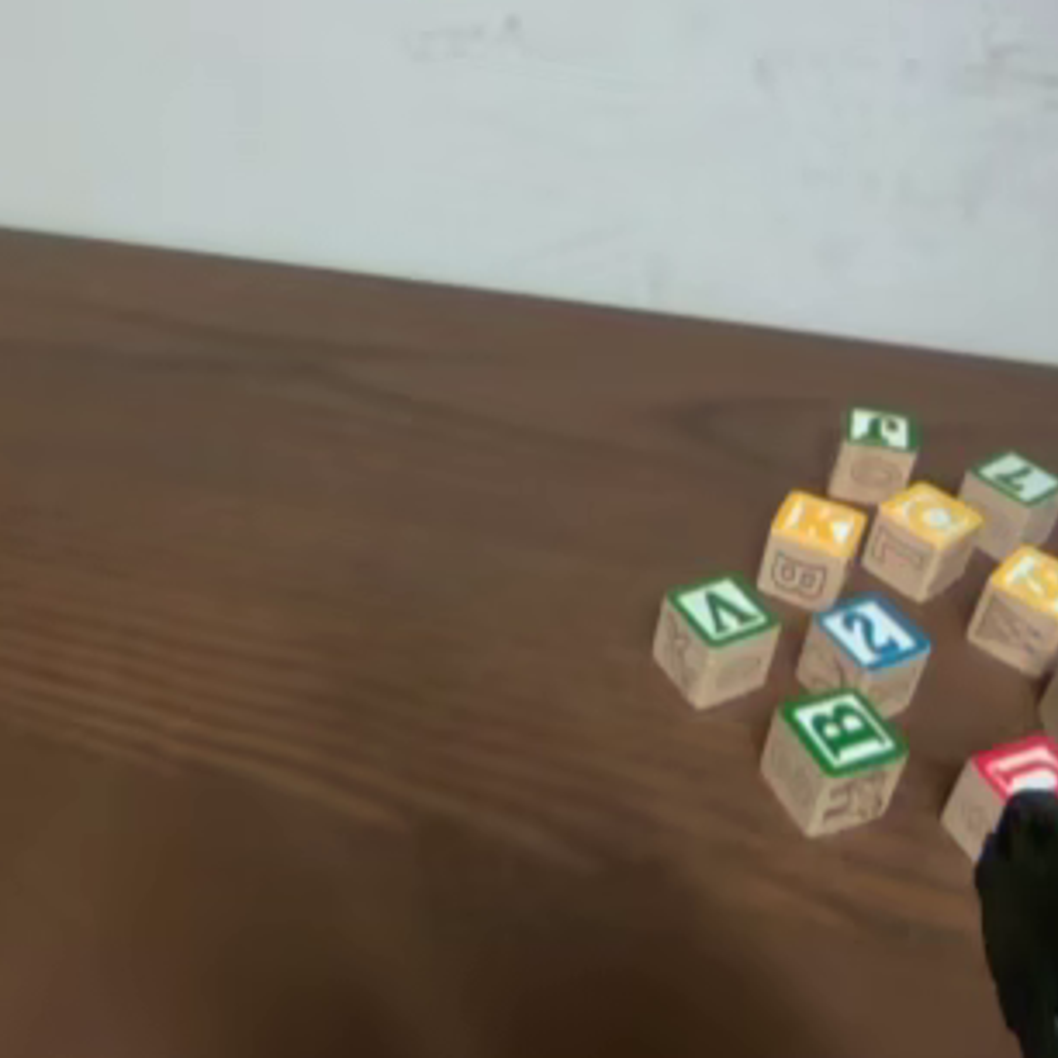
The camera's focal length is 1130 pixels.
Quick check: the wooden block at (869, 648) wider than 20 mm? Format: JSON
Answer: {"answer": true}
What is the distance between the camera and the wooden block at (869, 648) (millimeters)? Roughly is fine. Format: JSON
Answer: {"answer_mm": 374}
